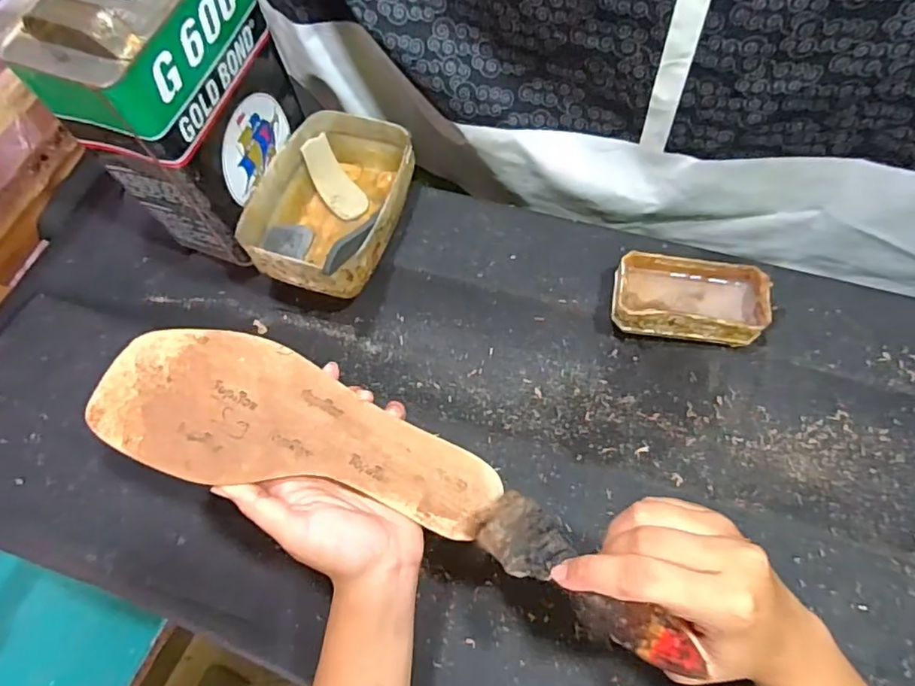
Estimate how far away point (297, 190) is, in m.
0.53
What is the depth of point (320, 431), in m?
0.34
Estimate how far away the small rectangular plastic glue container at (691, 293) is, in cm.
51.6
